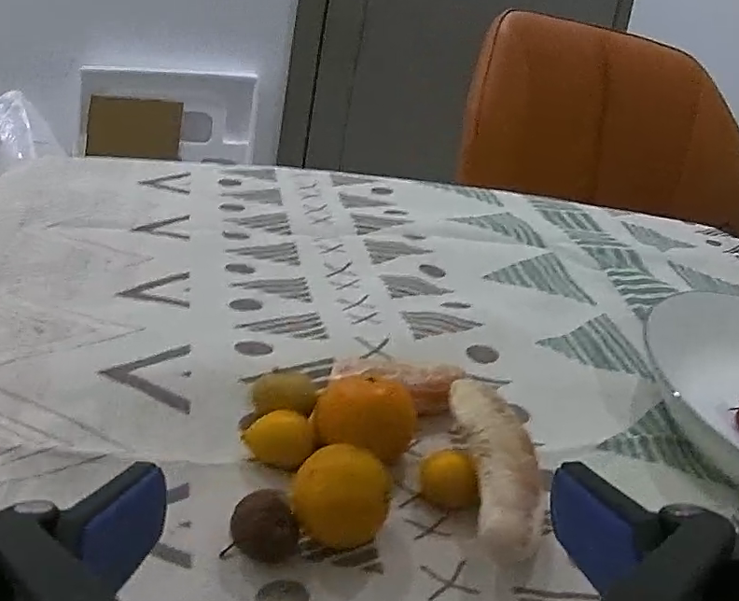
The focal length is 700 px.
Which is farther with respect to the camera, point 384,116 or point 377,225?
point 384,116

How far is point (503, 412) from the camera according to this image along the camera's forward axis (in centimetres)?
28.9

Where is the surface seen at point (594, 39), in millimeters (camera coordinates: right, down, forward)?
(308, -356, 868)

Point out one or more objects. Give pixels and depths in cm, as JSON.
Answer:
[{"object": "dark passion fruit", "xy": [264, 526], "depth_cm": 22.8}, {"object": "peeled pomelo segment", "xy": [500, 476], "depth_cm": 25.8}, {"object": "white plate", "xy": [695, 328], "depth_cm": 39.2}, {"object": "counter", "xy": [13, 338], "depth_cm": 31.3}]

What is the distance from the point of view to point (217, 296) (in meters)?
0.379

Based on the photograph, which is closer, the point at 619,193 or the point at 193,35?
the point at 619,193

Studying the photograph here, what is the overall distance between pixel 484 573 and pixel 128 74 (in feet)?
5.256

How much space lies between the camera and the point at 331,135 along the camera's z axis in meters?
1.754

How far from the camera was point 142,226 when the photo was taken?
0.444 meters

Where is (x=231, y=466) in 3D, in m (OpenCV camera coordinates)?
(-0.056, 0.067, 0.274)

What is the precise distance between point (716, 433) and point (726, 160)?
72.1cm

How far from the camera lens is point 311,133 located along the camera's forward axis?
1746 millimetres

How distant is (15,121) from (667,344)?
150.4 cm

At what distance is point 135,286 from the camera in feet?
1.236

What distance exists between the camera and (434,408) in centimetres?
32.0

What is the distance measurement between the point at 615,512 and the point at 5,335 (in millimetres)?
302

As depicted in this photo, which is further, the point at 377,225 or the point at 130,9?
the point at 130,9

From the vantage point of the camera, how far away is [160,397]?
29.7 cm
